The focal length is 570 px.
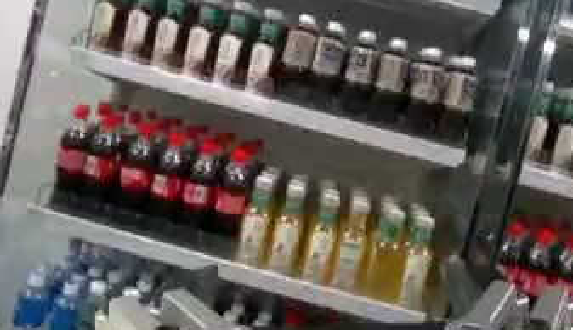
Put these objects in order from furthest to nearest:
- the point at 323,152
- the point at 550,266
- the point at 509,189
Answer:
the point at 323,152 > the point at 550,266 > the point at 509,189

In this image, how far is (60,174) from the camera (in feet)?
4.180

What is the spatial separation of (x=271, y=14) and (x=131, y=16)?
0.306 meters

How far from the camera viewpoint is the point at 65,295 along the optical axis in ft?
4.162

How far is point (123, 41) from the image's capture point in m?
1.285

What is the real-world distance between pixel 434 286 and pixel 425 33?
2.222 ft

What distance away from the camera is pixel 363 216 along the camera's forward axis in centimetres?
121.6

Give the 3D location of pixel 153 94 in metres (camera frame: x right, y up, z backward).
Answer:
(-0.357, 0.192, -1.550)

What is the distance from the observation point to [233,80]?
4.152ft

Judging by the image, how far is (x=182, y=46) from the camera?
1.270 m

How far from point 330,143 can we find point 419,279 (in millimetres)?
486

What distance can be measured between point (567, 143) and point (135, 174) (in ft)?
3.103

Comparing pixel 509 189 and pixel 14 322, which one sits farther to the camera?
pixel 14 322

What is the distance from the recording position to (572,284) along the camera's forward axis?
1.191m

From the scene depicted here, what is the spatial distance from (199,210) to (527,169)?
2.325 ft

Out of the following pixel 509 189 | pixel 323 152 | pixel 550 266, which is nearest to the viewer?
pixel 509 189

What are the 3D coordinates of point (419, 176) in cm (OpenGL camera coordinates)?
(36.6, -3.0, -153.3)

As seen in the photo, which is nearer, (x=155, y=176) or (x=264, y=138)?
(x=155, y=176)

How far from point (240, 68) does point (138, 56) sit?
0.229 meters

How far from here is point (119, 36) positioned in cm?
128.1

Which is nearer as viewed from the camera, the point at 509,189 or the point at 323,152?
the point at 509,189

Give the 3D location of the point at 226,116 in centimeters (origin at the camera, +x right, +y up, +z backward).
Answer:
(-16.0, 13.2, -155.2)

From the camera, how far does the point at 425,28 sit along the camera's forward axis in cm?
146.9
